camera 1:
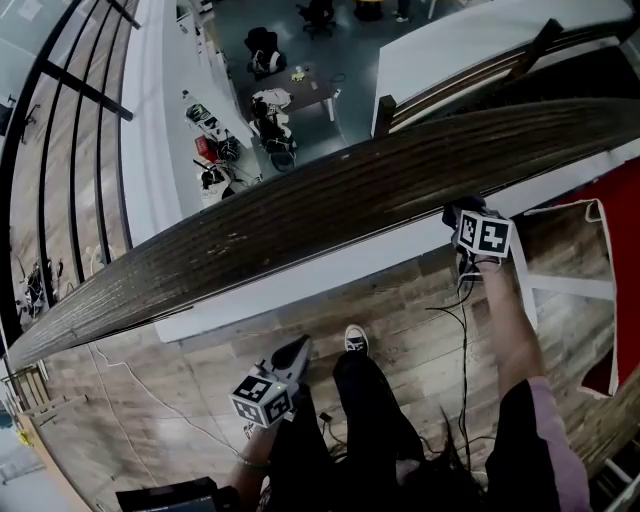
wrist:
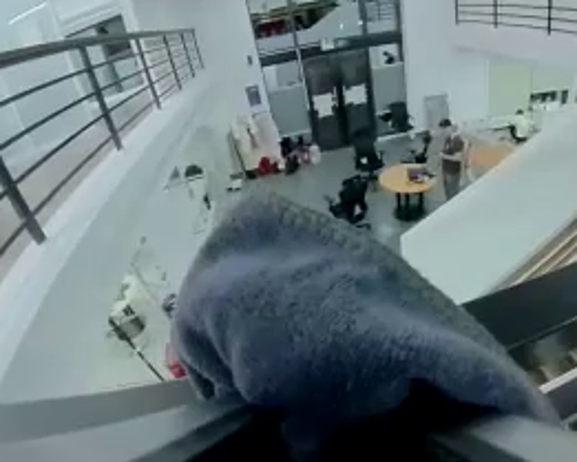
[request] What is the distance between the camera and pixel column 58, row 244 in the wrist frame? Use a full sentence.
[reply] Measured from the camera, pixel column 58, row 244 in the wrist frame is 150 centimeters away.
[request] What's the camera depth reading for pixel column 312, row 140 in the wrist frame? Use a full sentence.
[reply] The range from the camera to pixel column 312, row 140 in the wrist frame is 873 centimeters.
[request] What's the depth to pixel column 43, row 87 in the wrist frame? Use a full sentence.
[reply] From the lens, pixel column 43, row 87 in the wrist frame is about 174 centimeters away.
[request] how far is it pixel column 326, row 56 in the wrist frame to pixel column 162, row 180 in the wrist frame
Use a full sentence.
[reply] Pixel column 326, row 56 in the wrist frame and pixel column 162, row 180 in the wrist frame sit about 650 centimeters from each other.
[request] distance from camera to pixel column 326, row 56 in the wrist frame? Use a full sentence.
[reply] Looking through the camera, pixel column 326, row 56 in the wrist frame is about 766 centimeters away.
